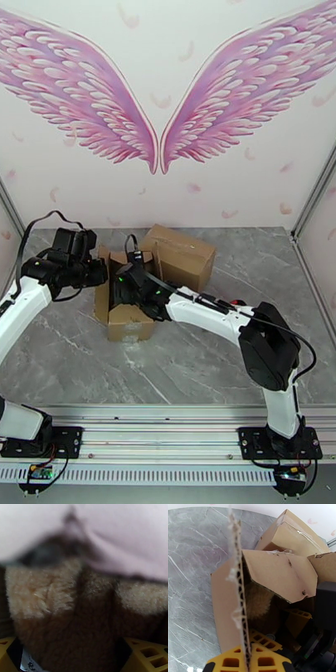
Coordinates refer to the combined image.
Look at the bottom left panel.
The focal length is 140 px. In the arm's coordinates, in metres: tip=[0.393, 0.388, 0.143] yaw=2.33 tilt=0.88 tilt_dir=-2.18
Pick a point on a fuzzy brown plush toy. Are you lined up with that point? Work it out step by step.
Fuzzy brown plush toy: pixel (64, 613)
Going straight down, the gripper lands at: (72, 644)
Error right in the image ≈ 0.002 m
Error up in the image ≈ 0.021 m
Image right, in the arm's axes = (cos(yaw), sin(yaw)) = (cos(2.33), sin(2.33)) = (-0.688, 0.725)
Image up, in the arm's axes = (-sin(yaw), cos(yaw)) = (-0.725, -0.688)
Move = error right · image right + error up · image up = 0.002 · (-0.688, 0.725) + 0.021 · (-0.725, -0.688) = (-0.017, -0.013) m
New position = tip + move = (0.393, 0.388) + (-0.017, -0.013) = (0.376, 0.375) m
Distance to move = √((-0.017)² + (-0.013)²) = 0.021 m
Lined up (within 0.02 m)? 0.021 ≥ 0.02, so no
